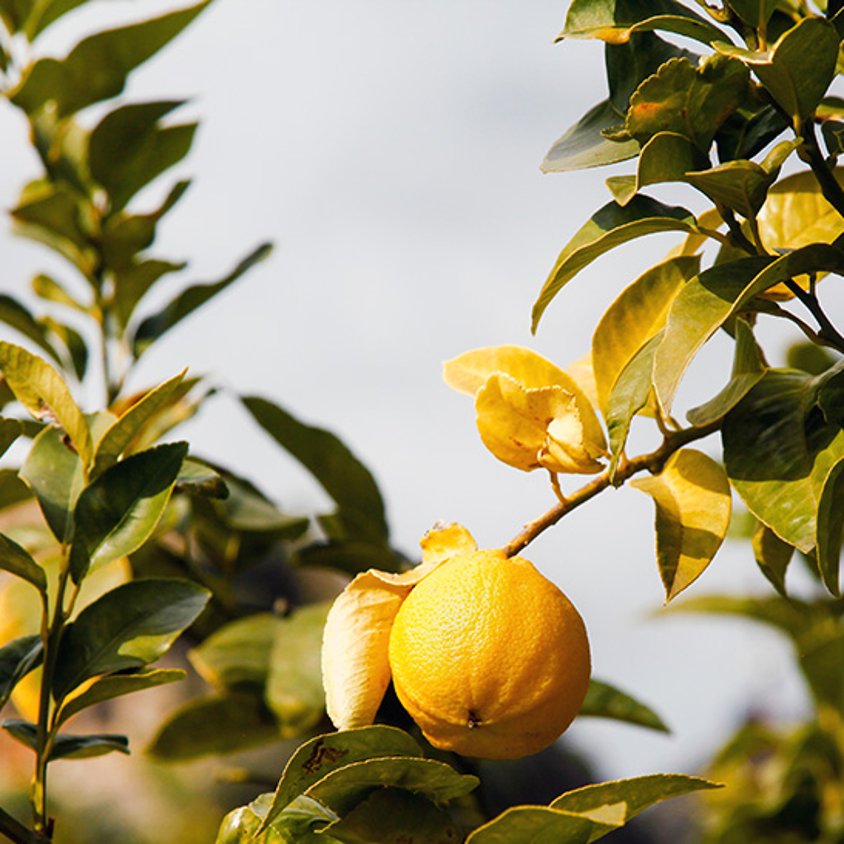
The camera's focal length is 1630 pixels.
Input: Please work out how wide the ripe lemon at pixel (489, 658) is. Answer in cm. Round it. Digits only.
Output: 6
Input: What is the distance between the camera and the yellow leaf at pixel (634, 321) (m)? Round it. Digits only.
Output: 0.55
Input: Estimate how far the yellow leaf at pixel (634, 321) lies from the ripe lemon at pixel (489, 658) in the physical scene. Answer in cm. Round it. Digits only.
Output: 14
